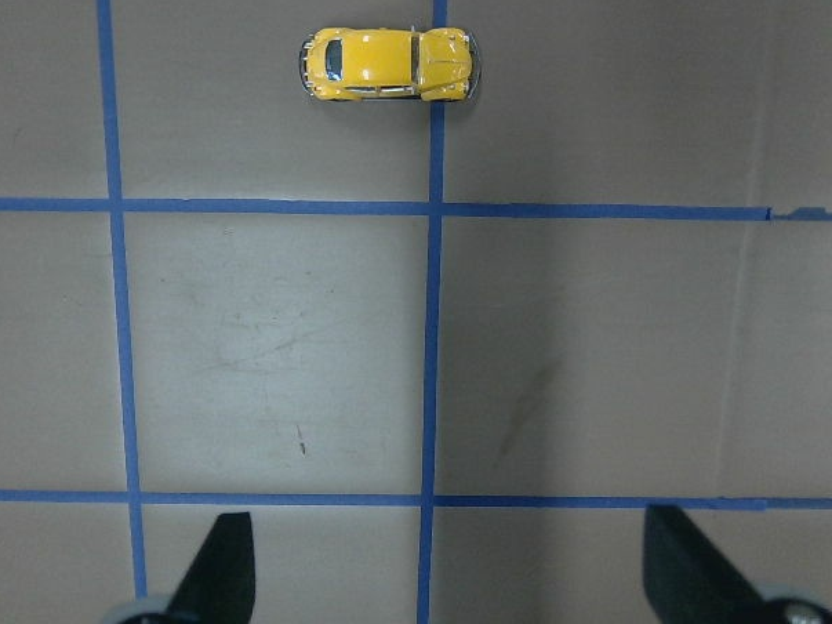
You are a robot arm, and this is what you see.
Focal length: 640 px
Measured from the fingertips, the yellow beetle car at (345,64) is 34.3 centimeters away.
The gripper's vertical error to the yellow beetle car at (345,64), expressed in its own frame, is 18.0 centimeters up.
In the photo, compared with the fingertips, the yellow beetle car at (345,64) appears higher.
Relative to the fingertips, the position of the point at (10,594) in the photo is lower.
